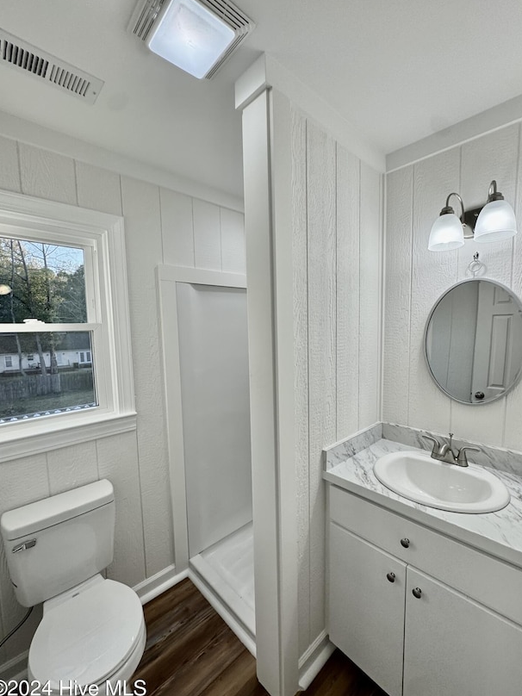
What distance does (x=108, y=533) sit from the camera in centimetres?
146

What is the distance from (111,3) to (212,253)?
3.92ft

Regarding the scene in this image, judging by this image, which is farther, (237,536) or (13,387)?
(237,536)

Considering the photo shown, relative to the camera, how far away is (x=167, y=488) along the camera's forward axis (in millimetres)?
1836

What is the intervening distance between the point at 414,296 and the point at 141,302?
4.85 feet

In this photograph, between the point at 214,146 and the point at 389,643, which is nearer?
the point at 389,643

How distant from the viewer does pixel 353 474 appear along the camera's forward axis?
1.31m

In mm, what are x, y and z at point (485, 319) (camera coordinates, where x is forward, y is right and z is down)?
(1365, 1023, -129)

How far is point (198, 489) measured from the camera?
2014 mm

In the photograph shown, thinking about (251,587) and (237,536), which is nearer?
(251,587)

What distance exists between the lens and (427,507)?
107 centimetres

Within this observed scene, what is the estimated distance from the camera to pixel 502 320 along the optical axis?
1318mm

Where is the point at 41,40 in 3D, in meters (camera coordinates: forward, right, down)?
(0.97, -0.68, -0.96)

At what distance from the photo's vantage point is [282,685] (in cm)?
120

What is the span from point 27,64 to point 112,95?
0.84 ft

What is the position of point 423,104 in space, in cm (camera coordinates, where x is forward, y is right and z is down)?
(128, 68, -102)

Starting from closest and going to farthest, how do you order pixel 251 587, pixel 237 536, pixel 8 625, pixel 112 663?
pixel 112 663, pixel 8 625, pixel 251 587, pixel 237 536

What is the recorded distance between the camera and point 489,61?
1.08 meters

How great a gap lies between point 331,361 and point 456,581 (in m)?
0.88

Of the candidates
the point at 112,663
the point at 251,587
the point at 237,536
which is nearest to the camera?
the point at 112,663

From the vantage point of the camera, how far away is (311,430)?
4.19 feet

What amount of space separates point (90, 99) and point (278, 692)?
2.49 m

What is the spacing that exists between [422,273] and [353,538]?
1308mm
